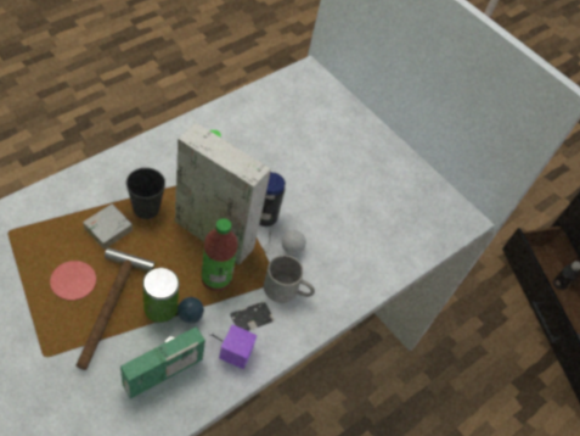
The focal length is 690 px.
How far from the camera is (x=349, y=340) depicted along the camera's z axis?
2.310 meters

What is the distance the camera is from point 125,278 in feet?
4.830

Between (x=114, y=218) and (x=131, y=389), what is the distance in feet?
1.382

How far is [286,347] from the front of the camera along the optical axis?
146.3 centimetres

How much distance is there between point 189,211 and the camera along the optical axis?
1.533m

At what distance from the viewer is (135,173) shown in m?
1.553

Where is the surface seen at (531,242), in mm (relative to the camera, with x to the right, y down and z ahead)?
(890, 94, 2625)

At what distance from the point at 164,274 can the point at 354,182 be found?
0.595 meters

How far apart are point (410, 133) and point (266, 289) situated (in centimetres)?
61.7

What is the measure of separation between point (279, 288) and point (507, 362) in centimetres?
120.9

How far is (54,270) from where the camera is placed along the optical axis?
1.472 meters

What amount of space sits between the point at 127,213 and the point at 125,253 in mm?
130

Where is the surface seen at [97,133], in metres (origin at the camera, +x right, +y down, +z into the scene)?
(-0.753, -0.331, 2.658)

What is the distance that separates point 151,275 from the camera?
138.4 centimetres

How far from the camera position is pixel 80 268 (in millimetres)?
1486

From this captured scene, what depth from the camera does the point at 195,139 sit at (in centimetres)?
137.8

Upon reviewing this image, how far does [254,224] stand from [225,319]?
0.704ft

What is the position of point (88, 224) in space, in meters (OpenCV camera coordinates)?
(-0.457, 0.015, 1.528)
